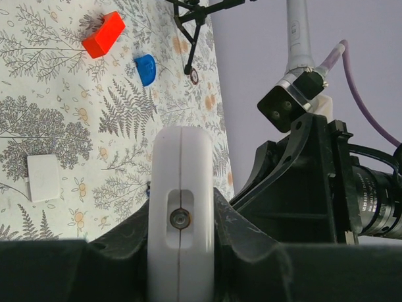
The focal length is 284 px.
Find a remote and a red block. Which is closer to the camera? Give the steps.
Remote: at (182, 194), depth ≈ 7.9 cm
Red block: at (103, 34), depth ≈ 37.8 cm
Depths: 7.9 < 37.8
Closer: remote
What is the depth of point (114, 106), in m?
0.422
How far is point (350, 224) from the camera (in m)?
0.184
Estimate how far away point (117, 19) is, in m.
0.405
